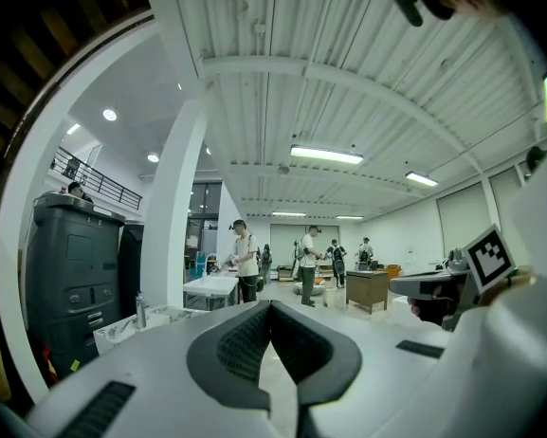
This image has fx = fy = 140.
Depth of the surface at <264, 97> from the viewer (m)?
1.5
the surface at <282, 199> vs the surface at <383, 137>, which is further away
surface at <282, 199>
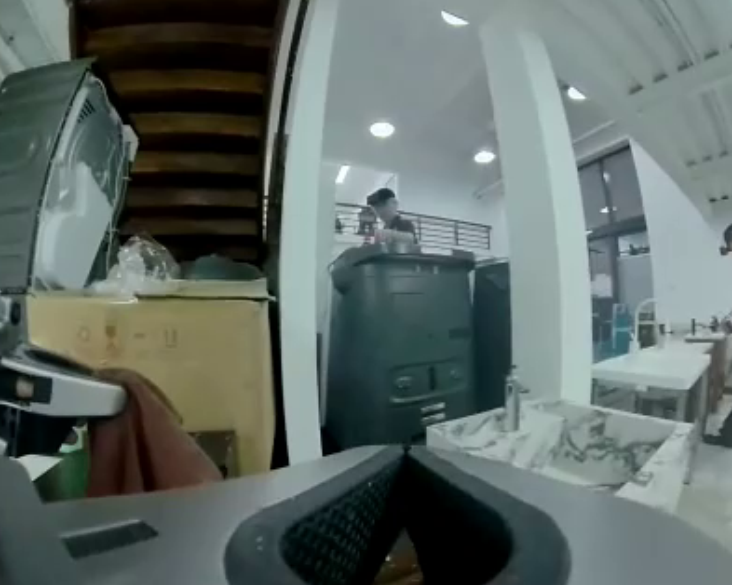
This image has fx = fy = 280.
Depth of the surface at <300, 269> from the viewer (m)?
0.8
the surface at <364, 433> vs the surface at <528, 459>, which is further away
surface at <364, 433>
